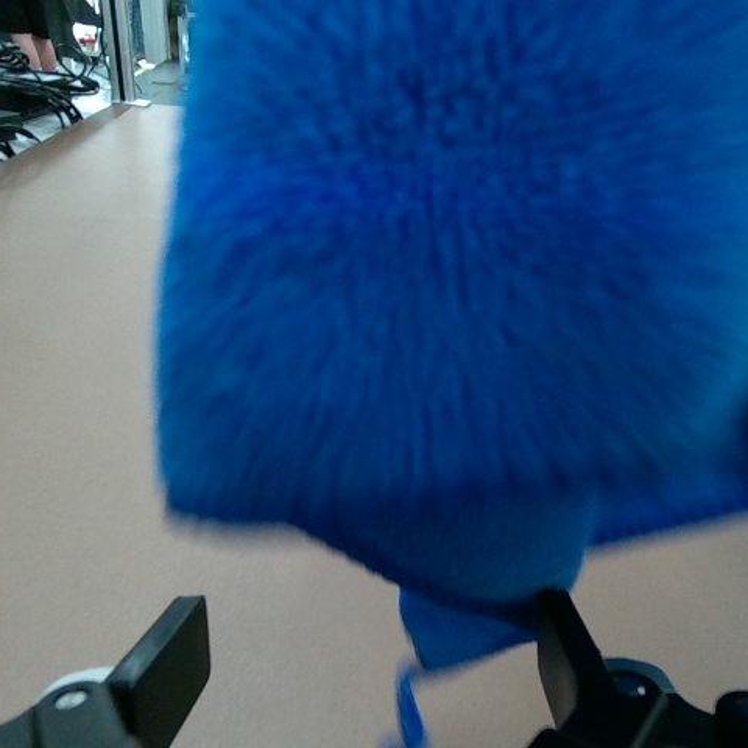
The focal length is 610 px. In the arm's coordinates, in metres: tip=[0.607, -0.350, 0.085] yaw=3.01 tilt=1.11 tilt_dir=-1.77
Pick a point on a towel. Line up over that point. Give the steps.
Towel: at (486, 267)
Going straight down, the gripper lands: below the picture
Offset right in the picture ~ 0.008 m
Offset up in the picture ~ -0.029 m, after correcting for the viewing angle (in raw pixels, the point is above the landing spot)
Picture right, in the arm's axes = (cos(yaw), sin(yaw)) = (cos(3.01), sin(3.01)) = (-0.991, 0.131)
Picture up, in the arm's axes = (-sin(yaw), cos(yaw)) = (-0.131, -0.991)
Move = offset right * picture right + offset up * picture up = 0.008 * (-0.991, 0.131) + (-0.029) * (-0.131, -0.991) = (-0.004, 0.030) m
New position = tip + move = (0.607, -0.350) + (-0.004, 0.030) = (0.603, -0.320) m
Distance to move = sqrt((-0.004)**2 + 0.030**2) = 0.030 m
Already lined up (within 0.02 m)? 0.030 >= 0.02, so no
